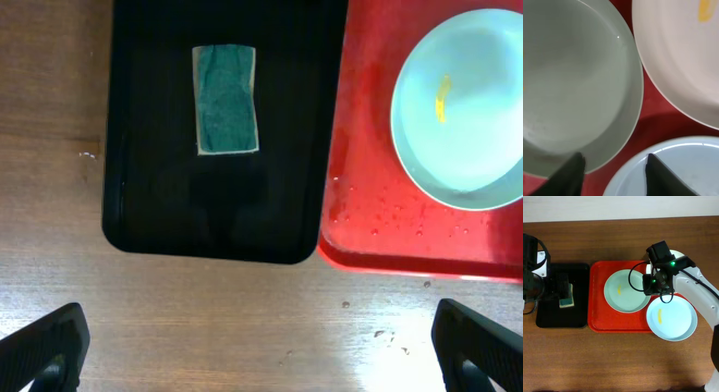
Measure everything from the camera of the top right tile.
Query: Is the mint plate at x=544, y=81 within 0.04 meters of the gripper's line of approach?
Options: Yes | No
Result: No
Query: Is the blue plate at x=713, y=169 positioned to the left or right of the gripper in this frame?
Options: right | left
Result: right
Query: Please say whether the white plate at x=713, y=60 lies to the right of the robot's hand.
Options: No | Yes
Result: Yes
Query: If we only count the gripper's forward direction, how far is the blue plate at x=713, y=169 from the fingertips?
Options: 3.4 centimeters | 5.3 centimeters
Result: 5.3 centimeters
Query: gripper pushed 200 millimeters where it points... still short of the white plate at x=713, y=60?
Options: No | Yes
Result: No
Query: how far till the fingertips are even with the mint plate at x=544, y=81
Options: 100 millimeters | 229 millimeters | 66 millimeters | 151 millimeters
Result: 100 millimeters
